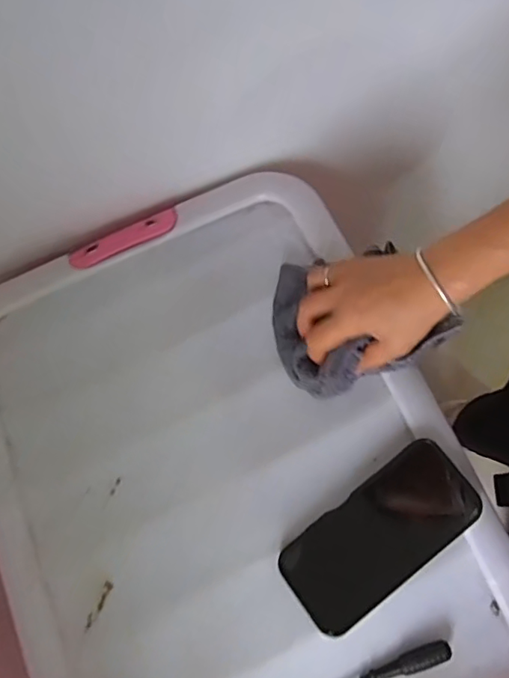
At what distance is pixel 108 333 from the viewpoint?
1.776 ft

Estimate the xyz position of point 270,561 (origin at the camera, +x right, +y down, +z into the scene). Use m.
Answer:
(0.015, 0.185, 0.475)

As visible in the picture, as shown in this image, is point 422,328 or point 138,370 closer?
point 422,328

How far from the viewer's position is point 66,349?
542mm

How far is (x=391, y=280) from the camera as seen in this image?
0.43m

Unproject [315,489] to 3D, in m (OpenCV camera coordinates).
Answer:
(0.054, 0.130, 0.486)

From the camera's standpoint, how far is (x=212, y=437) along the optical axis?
507mm

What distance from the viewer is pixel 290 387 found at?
20.33 inches

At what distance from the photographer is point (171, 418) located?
1.690ft

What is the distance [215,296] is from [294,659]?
12.72 inches

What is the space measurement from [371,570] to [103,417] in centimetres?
54.4

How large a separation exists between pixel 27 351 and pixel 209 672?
328mm

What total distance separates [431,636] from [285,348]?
266mm

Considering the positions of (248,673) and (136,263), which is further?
(136,263)

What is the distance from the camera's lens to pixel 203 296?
0.55 metres

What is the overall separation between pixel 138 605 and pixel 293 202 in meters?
0.40

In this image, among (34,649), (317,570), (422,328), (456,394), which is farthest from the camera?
(456,394)

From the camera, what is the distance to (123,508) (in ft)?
1.66

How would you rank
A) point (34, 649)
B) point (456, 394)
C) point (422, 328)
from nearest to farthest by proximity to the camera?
point (422, 328)
point (34, 649)
point (456, 394)

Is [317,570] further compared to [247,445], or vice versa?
[317,570]

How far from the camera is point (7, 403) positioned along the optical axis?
54.4 cm

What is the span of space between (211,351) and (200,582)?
7.87 inches

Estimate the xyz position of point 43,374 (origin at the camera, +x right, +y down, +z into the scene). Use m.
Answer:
(-0.198, 0.032, 0.540)
